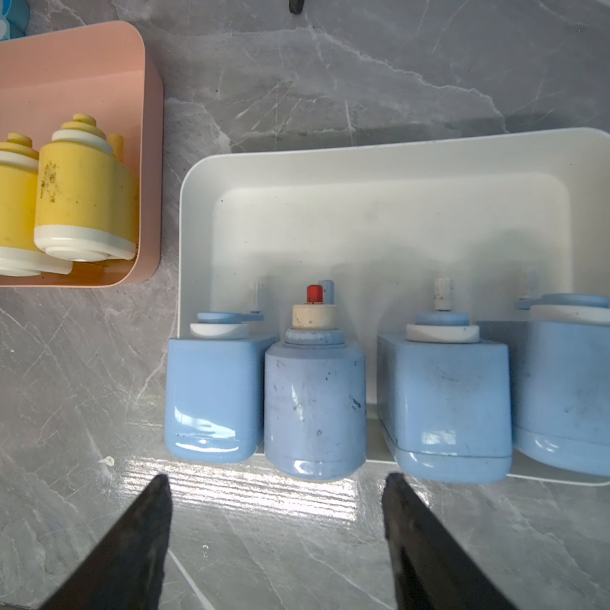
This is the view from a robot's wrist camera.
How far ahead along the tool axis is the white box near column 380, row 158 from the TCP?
~7.1 inches
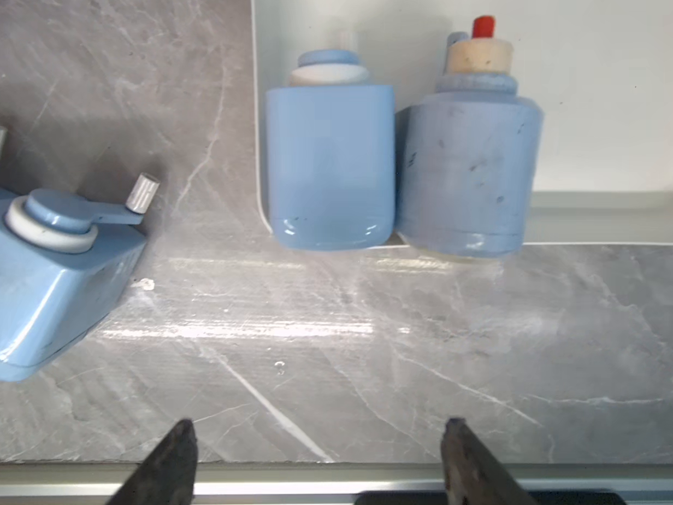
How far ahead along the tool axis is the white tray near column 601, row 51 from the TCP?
~7.0 inches
